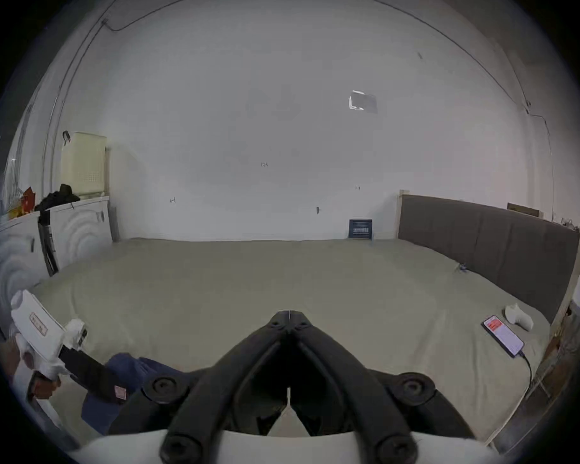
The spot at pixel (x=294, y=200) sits 111.3 centimetres from the camera.
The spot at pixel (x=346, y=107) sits 99.2 centimetres from the camera.
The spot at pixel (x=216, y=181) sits 104.9 centimetres from the camera.
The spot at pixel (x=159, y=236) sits 109.4 centimetres from the camera.
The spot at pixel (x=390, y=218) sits 118.6 centimetres from the camera.
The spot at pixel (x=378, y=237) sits 121.0 centimetres from the camera.
